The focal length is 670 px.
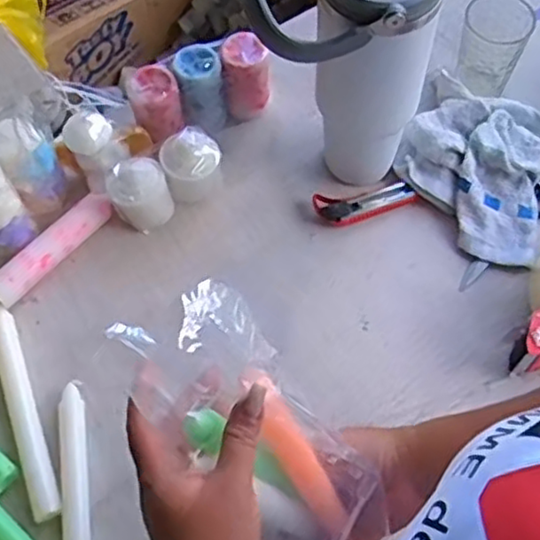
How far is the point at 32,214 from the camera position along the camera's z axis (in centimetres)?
70.2

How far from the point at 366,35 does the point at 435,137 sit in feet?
0.767

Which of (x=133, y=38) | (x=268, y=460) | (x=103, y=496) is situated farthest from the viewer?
(x=133, y=38)

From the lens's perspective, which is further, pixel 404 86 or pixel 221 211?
pixel 221 211

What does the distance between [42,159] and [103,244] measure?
0.108m

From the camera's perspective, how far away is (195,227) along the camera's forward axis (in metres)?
0.702

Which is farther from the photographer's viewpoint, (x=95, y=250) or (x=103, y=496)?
(x=95, y=250)

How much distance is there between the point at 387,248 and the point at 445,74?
0.230 metres

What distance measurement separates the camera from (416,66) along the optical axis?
59.1 centimetres

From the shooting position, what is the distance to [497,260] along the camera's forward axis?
67.0 centimetres

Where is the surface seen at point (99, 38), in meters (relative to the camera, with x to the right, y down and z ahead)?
(-0.283, -0.385, 1.092)

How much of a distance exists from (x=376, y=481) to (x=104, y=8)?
88.6cm

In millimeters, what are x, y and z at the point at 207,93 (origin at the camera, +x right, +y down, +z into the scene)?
(-66, -187, 700)

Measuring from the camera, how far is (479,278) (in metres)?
0.664

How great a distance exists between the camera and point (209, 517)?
1.223 feet

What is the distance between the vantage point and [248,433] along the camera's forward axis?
0.391 meters

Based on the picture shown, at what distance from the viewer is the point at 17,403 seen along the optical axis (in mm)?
626

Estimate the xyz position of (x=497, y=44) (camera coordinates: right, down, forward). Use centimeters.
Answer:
(23.4, -23.1, 66.4)

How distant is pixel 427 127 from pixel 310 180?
13.9 centimetres

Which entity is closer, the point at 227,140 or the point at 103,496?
the point at 103,496

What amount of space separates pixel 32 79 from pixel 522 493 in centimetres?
72.3

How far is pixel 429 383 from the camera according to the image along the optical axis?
621mm

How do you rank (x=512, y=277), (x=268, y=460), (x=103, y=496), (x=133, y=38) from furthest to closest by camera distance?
(x=133, y=38) > (x=512, y=277) > (x=103, y=496) > (x=268, y=460)
